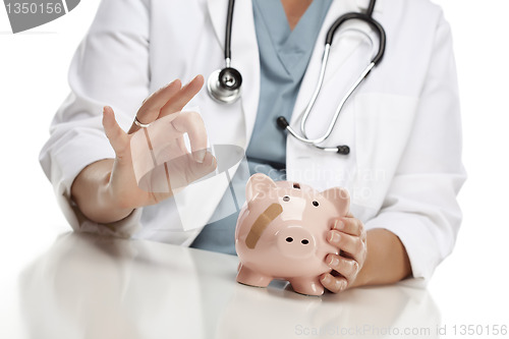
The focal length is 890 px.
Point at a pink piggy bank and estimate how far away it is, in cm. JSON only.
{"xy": [286, 233], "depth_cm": 97.8}
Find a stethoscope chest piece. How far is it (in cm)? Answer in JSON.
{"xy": [225, 85], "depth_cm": 125.1}
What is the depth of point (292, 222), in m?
0.980
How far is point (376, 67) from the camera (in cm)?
136.7
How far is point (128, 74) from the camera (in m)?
1.311
